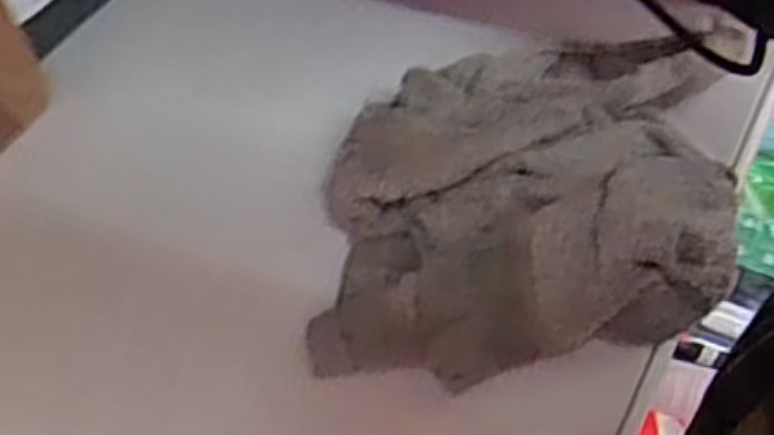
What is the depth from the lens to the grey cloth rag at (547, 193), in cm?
47.1
